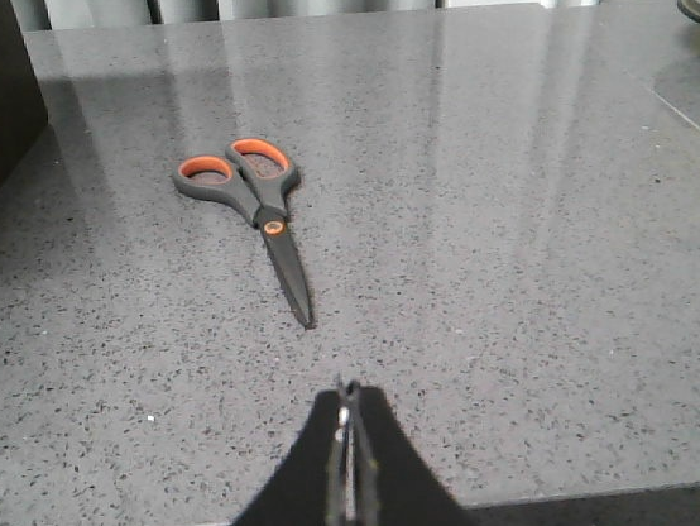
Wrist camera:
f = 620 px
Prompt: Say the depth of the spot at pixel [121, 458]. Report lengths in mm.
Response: 246

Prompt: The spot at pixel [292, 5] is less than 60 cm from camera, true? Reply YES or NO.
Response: NO

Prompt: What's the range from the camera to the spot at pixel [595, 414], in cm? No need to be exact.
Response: 26

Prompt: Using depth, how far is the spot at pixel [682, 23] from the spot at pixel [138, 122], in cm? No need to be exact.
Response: 57

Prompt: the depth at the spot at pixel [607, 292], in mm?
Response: 319

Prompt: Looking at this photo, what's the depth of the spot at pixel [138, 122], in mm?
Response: 503

